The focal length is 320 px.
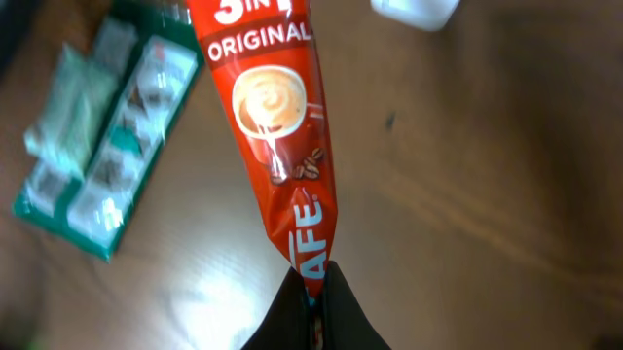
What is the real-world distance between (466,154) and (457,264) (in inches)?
4.89

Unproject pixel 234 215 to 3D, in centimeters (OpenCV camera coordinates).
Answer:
(-8.7, 4.9, 37.0)

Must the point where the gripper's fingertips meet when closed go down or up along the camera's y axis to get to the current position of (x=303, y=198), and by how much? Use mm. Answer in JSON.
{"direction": "up", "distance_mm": 29}

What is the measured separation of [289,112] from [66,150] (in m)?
0.394

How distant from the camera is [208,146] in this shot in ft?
1.236

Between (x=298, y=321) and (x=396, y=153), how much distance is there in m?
0.319

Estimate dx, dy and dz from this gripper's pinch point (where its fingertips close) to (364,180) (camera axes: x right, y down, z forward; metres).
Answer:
(0.064, -0.027, 0.266)

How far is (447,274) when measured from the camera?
349mm

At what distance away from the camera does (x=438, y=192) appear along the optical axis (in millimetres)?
354

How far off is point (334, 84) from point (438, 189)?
169 millimetres

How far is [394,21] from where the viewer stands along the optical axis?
1.208 feet

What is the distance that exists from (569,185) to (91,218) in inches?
21.39

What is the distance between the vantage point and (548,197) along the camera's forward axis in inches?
13.58

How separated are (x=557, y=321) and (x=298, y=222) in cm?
40.4

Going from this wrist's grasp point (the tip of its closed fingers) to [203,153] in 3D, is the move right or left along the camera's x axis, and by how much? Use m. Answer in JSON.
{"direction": "left", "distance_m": 0.125}

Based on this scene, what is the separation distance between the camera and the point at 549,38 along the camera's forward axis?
35.4 cm

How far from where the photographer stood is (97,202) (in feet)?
1.199

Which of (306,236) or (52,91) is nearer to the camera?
(306,236)

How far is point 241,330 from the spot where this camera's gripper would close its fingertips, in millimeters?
315

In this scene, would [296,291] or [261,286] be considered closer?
[296,291]

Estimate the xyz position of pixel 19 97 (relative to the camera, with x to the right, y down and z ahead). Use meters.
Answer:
(-0.367, -0.097, 0.398)

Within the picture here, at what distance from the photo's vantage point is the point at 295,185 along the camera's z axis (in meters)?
0.076

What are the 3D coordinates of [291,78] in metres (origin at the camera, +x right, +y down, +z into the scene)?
(-0.004, -0.022, 0.071)

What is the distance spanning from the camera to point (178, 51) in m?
0.374
